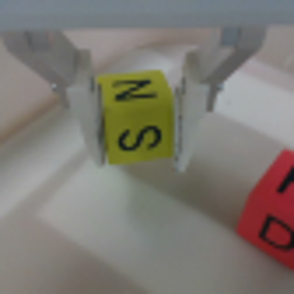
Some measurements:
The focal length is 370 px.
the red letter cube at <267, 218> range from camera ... 16.7cm.
